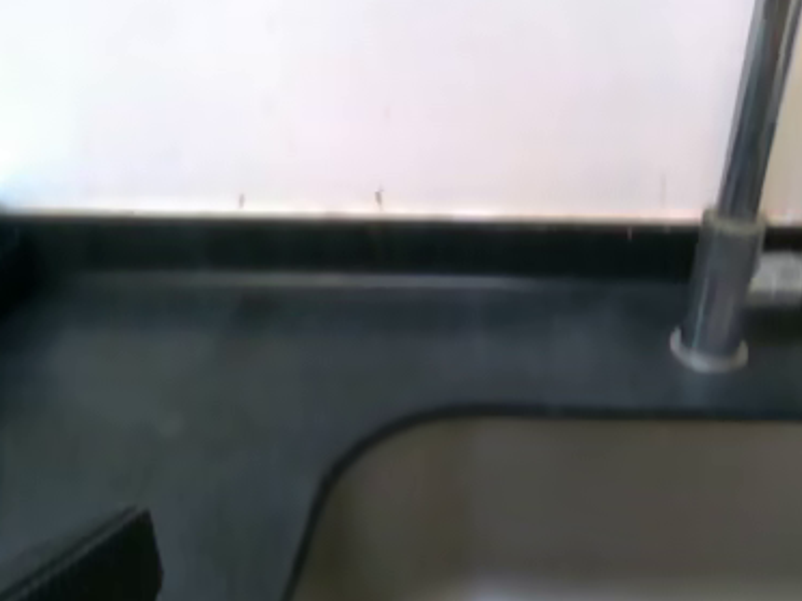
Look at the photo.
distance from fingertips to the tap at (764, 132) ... 35cm
